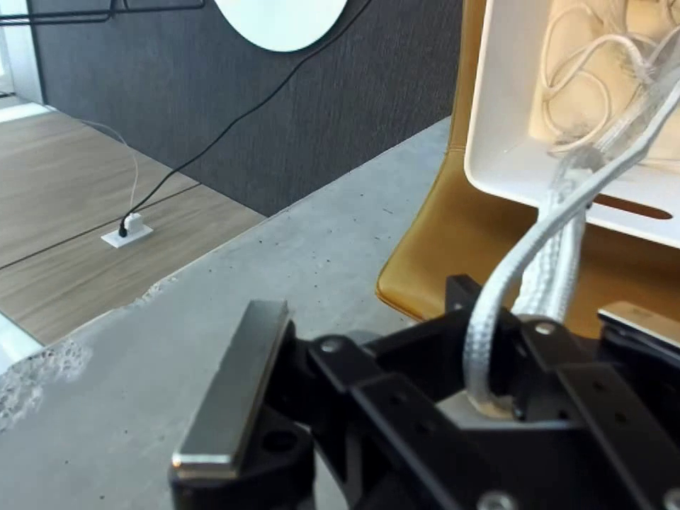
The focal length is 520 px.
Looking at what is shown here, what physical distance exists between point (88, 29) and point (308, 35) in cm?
116.7

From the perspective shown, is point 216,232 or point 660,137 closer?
point 660,137

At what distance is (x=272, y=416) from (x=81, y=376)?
0.553 meters

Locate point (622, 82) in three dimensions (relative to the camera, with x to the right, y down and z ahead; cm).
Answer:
(30.4, -18.6, 53.9)

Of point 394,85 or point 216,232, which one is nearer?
point 394,85

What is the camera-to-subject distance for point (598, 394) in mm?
92

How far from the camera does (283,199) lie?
6.554ft

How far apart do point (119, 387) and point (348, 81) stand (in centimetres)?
128.9

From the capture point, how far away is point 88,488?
0.478 metres

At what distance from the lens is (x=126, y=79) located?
2243 millimetres

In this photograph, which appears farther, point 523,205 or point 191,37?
point 191,37

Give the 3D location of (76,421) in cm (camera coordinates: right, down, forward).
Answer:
(-25.8, 16.5, 53.3)

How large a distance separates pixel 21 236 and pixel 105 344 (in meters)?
1.543

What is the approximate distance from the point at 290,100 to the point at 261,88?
12.9cm

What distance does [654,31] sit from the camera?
19.83 inches

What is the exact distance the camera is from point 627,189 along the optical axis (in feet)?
1.769

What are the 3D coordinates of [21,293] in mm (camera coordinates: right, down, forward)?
(-977, 119, 1678)

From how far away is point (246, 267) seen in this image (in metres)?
0.764

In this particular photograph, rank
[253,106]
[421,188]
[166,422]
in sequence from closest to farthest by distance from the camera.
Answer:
[166,422] < [421,188] < [253,106]

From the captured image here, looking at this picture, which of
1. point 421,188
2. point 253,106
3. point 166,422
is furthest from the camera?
point 253,106

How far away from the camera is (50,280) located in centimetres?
173.1

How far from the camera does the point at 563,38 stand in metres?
0.560

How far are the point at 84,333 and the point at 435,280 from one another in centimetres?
41.3
